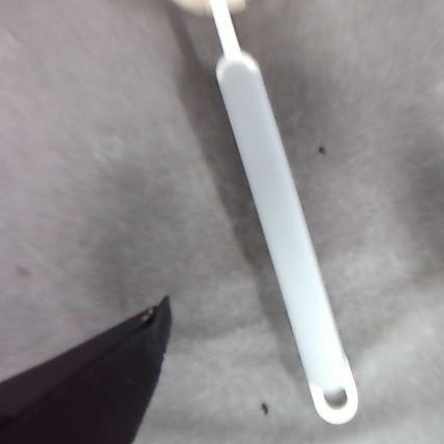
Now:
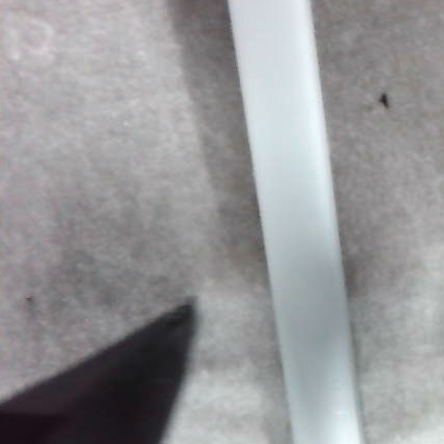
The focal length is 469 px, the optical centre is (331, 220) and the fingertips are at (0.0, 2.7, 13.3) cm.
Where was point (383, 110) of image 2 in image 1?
[322, 155]
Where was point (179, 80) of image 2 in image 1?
[199, 156]
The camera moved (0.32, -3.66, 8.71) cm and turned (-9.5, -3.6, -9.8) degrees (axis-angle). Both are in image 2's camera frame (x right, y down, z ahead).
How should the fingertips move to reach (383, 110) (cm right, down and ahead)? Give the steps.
Same point in image 1: (322, 155)
Lens distortion: small
With the camera's turn undone = (322, 155) rotated by (9.5, 3.6, 9.8) degrees = (370, 75)
Parallax in y = 75 - 110 = -35 px
Pixels from centre = 75 - 220 = -145 px
Depth = (focal length × move down - pixels from centre × move ahead) / parallax = (469 × (-3.66) - (-145) × 8.71) / (-35) = (-1716.54 - (-1262.95)) / (-35) = -453.59 / (-35) = 13.0 cm
Right of the camera = (x - centre x) × depth / focal length = (383 - 331) × 13.0 / 469 = 1.4 cm
Down from the camera = (y - centre y) × depth / focal length = (110 - 220) × 13.0 / 469 = -3.0 cm
Offset = (right, down, depth) - fingertips = (1.4, -3.0, 13.0) - (0.0, 2.7, 13.3) = (1.4, -5.7, -0.3) cm
Would closing now pinch that exact spot? no
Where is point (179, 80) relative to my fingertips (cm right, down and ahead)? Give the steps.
Same point in image 1: (199, 156)
Lens distortion: small
With the camera's turn undone = (199, 156) rotated by (9.5, 3.6, 9.8) degrees = (245, 56)
Parallax in x = 245 - 179 = 66 px
Pixels from centre = 245 - 331 = -86 px
Depth = (focal length × move right - pixels from centre × move ahead) / parallax = (469 × 0.32 - (-86) × 8.71) / 66 = (150.08 - (-749.06)) / 66 = 899.14 / 66 = 13.6 cm
Right of the camera = (x - centre x) × depth / focal length = (179 - 331) × 13.6 / 469 = -4.4 cm
Down from the camera = (y - centre y) × depth / focal length = (80 - 220) × 13.6 / 469 = -4.1 cm
Offset = (right, down, depth) - fingertips = (-4.4, -4.1, 13.6) - (0.0, 2.7, 13.3) = (-4.4, -6.8, 0.3) cm
Would closing now pinch that exact spot? no
